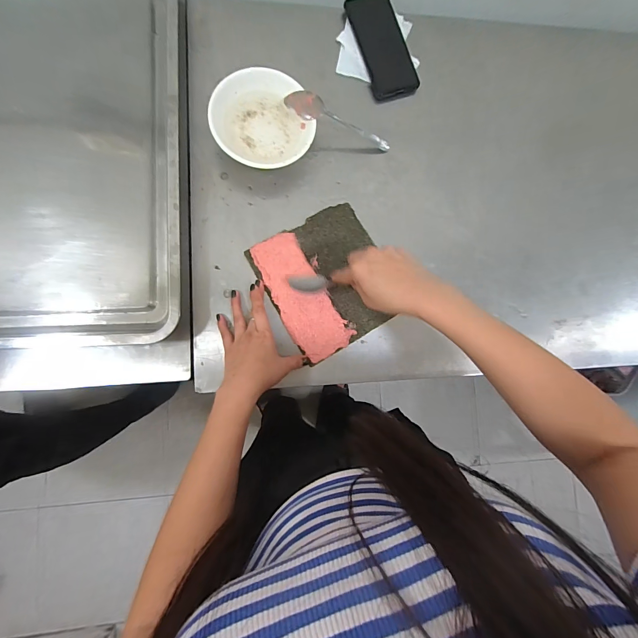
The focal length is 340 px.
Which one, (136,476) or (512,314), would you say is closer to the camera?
(512,314)

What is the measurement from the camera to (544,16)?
56.8cm

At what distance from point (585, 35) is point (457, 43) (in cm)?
23.2

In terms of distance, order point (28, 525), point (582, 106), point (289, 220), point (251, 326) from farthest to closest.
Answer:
point (28, 525) > point (582, 106) > point (289, 220) > point (251, 326)

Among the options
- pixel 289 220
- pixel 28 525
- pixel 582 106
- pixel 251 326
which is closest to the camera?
pixel 251 326

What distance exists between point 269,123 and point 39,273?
1.279 ft

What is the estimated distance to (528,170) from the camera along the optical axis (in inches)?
22.53

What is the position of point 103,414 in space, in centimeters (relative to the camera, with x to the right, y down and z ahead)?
(-63.1, 28.0, 98.2)

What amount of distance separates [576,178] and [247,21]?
1.991ft

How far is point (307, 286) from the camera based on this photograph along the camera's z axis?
44.8cm

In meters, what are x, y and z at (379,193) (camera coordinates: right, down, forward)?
(0.098, -0.201, 0.538)

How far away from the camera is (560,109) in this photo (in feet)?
1.919

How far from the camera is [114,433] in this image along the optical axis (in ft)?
3.397

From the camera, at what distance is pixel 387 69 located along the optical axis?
1.786ft

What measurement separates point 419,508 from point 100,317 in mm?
457

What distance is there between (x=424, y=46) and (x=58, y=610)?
6.293 ft

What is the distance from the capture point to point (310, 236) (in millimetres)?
507

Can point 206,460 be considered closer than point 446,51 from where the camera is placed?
Yes

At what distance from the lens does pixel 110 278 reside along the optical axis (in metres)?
0.472

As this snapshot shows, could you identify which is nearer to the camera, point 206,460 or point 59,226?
point 206,460

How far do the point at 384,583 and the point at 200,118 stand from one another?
22.82 inches

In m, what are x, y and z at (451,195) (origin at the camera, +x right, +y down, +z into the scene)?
(0.219, -0.204, 0.553)

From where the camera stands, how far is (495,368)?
0.317m
